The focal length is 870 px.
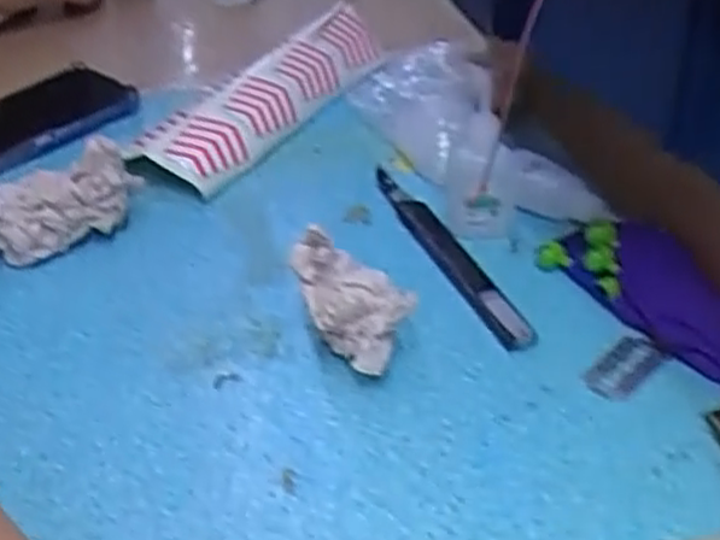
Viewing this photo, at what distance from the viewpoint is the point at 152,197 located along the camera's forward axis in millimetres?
496

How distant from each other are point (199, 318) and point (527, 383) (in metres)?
0.157

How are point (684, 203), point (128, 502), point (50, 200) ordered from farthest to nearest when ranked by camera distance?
point (50, 200) → point (684, 203) → point (128, 502)

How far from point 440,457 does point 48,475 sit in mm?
157

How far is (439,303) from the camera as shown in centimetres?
41.9

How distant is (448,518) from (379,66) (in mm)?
337

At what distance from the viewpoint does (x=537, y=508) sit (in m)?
0.328

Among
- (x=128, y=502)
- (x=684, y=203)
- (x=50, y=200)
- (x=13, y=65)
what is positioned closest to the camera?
(x=128, y=502)

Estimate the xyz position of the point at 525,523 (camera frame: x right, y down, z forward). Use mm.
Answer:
(61, 94, 323)

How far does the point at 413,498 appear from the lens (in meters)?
0.331

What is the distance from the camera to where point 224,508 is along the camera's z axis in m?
0.333

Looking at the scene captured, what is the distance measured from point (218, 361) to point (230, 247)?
3.27 inches

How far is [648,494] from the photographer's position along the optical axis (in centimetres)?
33.2

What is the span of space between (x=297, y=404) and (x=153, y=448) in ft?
0.204

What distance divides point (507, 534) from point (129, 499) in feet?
0.475

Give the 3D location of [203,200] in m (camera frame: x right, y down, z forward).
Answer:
(-0.089, -0.040, 0.495)

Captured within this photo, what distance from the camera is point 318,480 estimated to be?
34.1cm

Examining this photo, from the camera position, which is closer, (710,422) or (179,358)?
(710,422)

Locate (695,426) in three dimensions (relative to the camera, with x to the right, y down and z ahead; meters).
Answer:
(0.134, 0.062, 0.351)

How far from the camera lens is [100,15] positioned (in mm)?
738

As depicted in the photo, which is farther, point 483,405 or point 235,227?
point 235,227

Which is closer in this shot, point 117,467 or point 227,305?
point 117,467

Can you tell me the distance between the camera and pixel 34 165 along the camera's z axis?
17.89 inches
